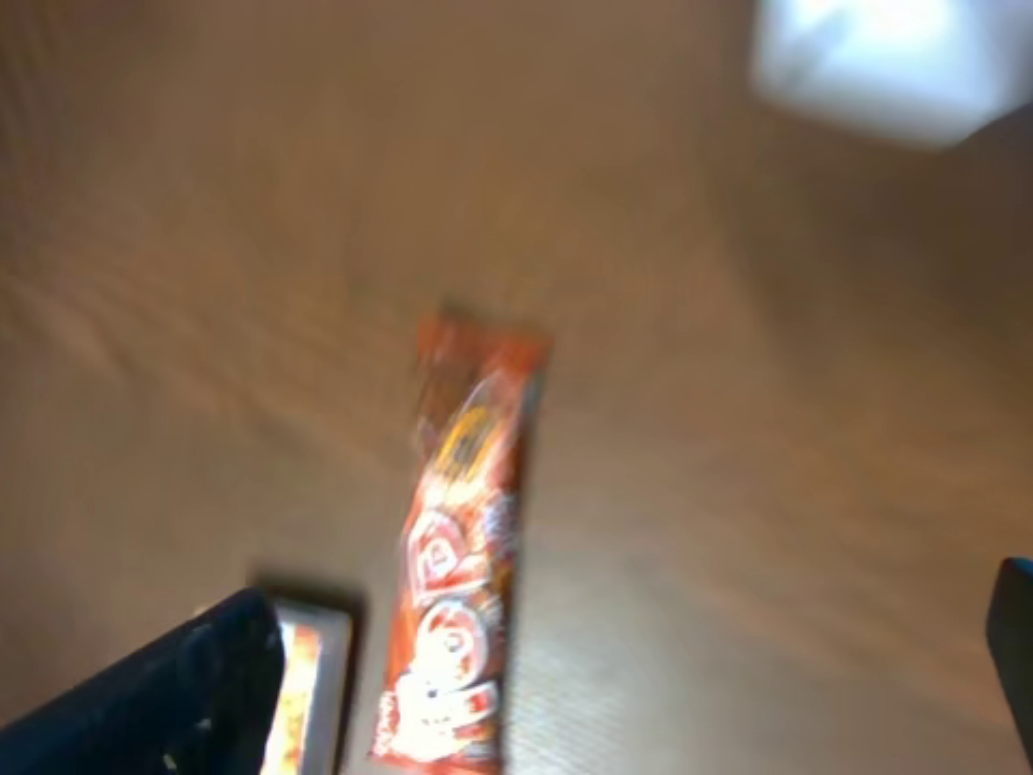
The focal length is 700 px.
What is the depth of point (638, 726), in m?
0.259
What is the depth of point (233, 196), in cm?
30.0
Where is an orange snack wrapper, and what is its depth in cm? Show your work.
Pixel: (440, 720)
Opposite edges: (402, 540), (515, 553)
Apparent size = √((515 - 402)² + (553 - 540)²) = 114 px
Physical size ≈ 4.5 cm
Depth = focal length · physical size / apparent size = 700 · 4.5 / 114 = 27.6 cm
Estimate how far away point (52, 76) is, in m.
0.319
